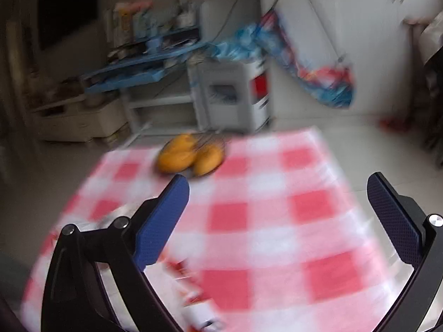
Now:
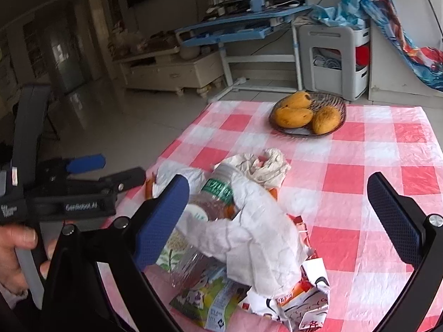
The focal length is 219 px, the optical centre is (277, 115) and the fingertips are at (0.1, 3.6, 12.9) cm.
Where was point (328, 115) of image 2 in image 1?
[206, 154]
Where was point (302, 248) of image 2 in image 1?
[185, 294]
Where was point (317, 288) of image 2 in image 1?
out of view
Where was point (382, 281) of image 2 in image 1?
[285, 317]
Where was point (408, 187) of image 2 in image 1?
[298, 216]
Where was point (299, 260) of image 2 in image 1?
[178, 307]
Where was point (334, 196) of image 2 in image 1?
[219, 237]
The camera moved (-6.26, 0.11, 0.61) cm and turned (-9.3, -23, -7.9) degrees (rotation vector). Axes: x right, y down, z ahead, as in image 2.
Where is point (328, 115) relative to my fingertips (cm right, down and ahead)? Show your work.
Match in image 1: (206, 154)
Lens distortion: too large to triangulate
Depth by eye: about 37.2 cm
Right of the camera = (x - centre x) * depth / focal length = (328 - 277) * 37.2 / 219 = 8.7 cm
Down from the camera = (y - centre y) * depth / focal length = (115 - 115) * 37.2 / 219 = 0.0 cm
From the fingertips = (right, down, depth) - fingertips = (8.7, 0.0, 37.2) - (0.1, 3.6, 12.9) = (8.6, -3.6, 24.3) cm
Between the fingers? no
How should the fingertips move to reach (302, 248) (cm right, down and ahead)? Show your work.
Match in image 1: (185, 294)
Lens distortion: too large to triangulate
Depth by eye: about 16.4 cm
Right of the camera: about 2.2 cm
Down from the camera: about 11.7 cm
From the fingertips = (right, down, depth) - fingertips = (2.2, 11.7, 16.4) - (0.1, 3.6, 12.9) = (2.1, 8.1, 3.5) cm
Between the fingers? no
